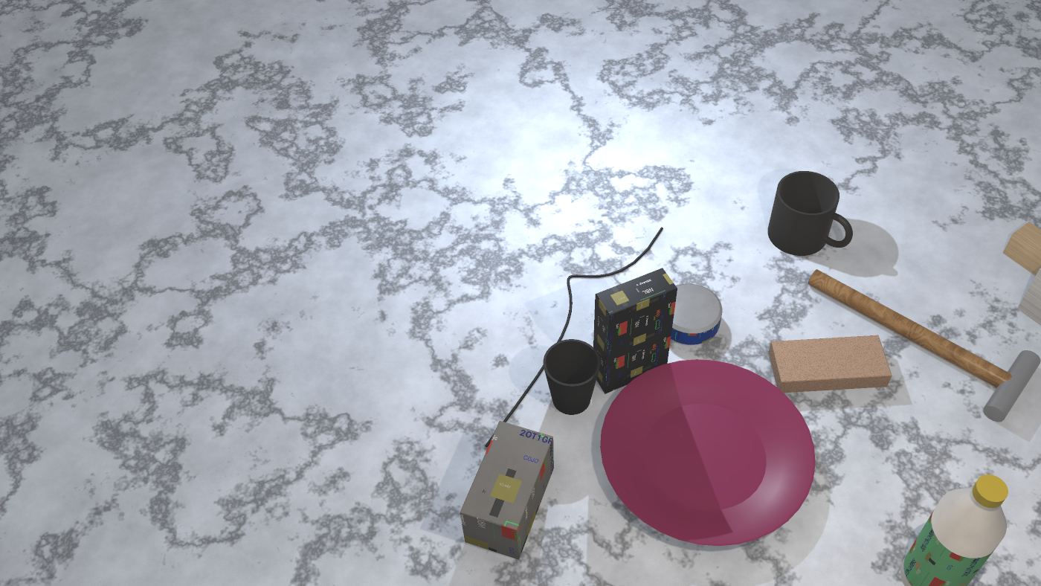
Q: If I'm looking through this camera, how far away is the hammer seen at (940, 346) in m? Roughly is fine.
A: 1.3
Q: Please compute the straight-line distance between the mug seen at (804, 227) and the box seen at (508, 489). (Unit: m) Roughly is fine.
A: 0.6
Q: Report the depth value at the box seen at (508, 489). (Unit: m) Roughly is fine.
A: 1.2
Q: What distance separates the mug seen at (804, 227) from the camera in m? Roughly is fine.
A: 1.4
Q: Depth to the spot at pixel (476, 15), please. (Unit: m) Roughly is fine.
A: 1.9
Q: Tell me the distance between the camera and the can seen at (695, 314). (Unit: m) Roughly is fine.
A: 1.4
Q: please estimate depth for the spot at pixel (804, 227)
(Unit: m) Roughly is fine.
A: 1.4
